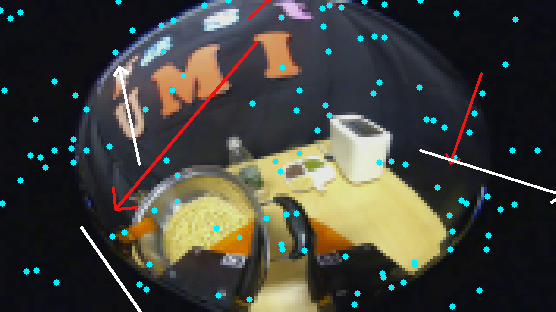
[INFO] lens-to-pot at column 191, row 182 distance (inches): 8.0
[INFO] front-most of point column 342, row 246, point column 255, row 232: point column 342, row 246
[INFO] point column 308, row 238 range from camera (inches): 3.8
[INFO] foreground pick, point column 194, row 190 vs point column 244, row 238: point column 244, row 238
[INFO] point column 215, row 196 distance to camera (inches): 8.4
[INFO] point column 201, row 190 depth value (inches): 8.4
